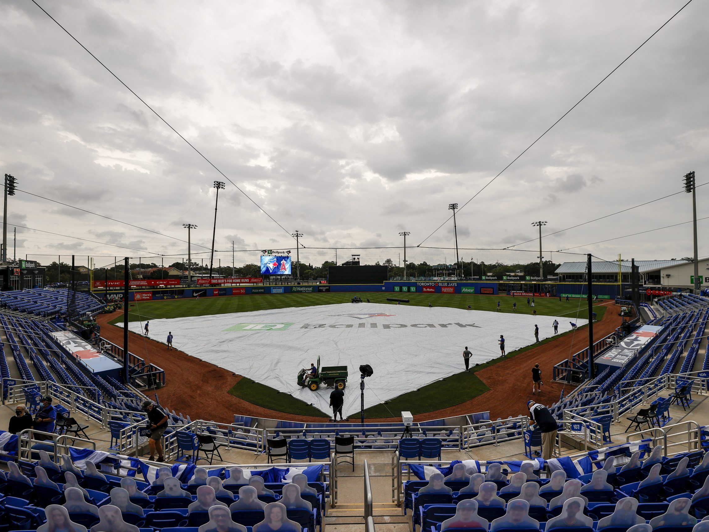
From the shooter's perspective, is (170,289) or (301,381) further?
(170,289)

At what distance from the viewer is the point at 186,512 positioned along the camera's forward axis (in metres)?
5.02

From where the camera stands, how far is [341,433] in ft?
38.2

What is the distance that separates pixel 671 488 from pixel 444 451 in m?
5.75

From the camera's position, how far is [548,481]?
19.9 ft

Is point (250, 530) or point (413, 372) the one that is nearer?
point (250, 530)

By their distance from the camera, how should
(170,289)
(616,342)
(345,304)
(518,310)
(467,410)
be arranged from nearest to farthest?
(467,410), (616,342), (518,310), (345,304), (170,289)

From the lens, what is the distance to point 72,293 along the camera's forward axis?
4087 centimetres

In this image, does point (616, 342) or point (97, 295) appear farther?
point (97, 295)

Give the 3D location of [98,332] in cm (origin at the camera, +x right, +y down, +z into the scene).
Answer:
(-2208, 580, 3067)

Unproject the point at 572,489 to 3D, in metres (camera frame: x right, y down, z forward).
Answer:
(2.91, 2.99, 4.61)

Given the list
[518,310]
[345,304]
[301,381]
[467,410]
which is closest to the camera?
[467,410]

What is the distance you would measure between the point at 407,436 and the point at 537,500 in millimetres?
6315

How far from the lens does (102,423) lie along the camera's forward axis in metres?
11.7

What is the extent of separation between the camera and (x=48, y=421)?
907 centimetres

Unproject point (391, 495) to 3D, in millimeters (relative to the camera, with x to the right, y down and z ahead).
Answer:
(785, 4823, 7333)

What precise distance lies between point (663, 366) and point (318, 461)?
1608 cm

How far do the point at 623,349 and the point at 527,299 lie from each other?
39.8 metres

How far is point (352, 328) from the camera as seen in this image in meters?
34.4

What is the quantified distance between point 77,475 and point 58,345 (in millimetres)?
19779

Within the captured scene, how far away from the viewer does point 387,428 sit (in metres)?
10.9

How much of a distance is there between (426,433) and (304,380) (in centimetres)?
928

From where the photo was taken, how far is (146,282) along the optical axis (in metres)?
69.9
